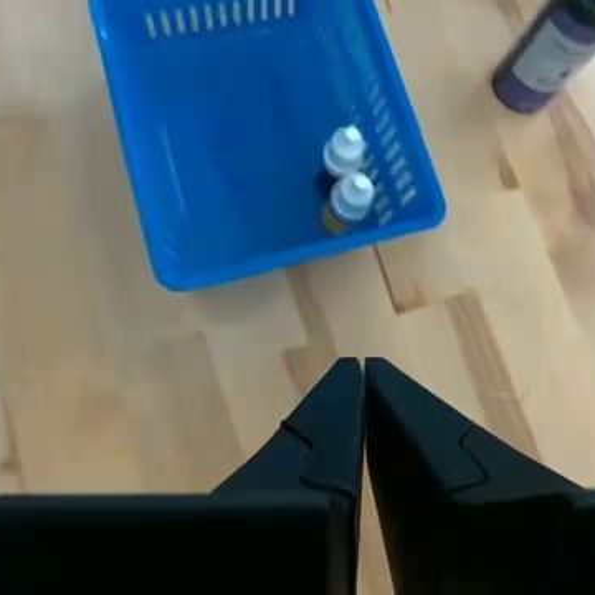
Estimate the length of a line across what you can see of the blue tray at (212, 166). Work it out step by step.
Physical size ≈ 11.4 cm
Opposite edges: (122, 150), (403, 78)
Size in the image = sqrt((403 - 122)^2 + (150 - 78)^2) = 290 px
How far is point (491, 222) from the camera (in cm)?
27.4
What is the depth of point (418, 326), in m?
0.26
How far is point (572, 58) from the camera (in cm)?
24.6
